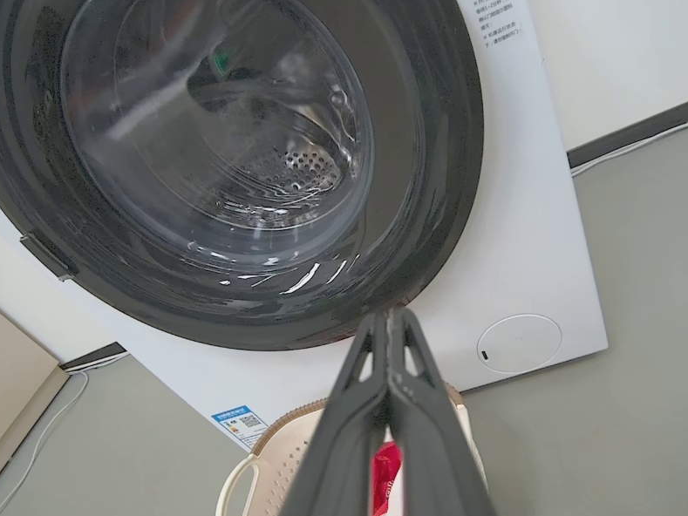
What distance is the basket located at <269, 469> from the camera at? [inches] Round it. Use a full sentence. Relative to the camera, the basket located at <269, 469> sits at a depth of 21 in.
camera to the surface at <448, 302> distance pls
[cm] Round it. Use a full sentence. The camera sees the surface at <448, 302> at a depth of 51 cm.
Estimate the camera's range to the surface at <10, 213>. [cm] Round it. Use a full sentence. The distance between the lens and the surface at <10, 213> is 47 cm.
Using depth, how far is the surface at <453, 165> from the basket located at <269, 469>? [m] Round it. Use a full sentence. Measured in 3D, the distance from the surface at <453, 165> to the basket located at <269, 469> is 0.43 m.
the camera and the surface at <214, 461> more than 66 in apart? No
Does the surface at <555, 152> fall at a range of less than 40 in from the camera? Yes
